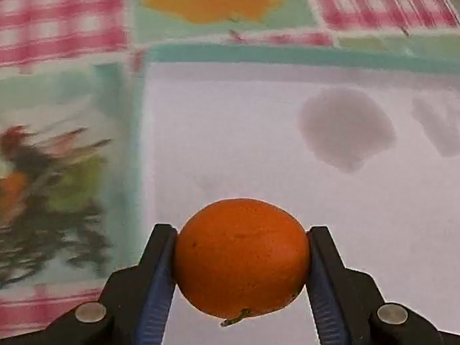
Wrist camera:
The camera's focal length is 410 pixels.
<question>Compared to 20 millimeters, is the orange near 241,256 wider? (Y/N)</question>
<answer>Y</answer>
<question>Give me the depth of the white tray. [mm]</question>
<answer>Approximately 218 millimeters</answer>
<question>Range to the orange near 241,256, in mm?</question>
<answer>Approximately 96 millimeters</answer>
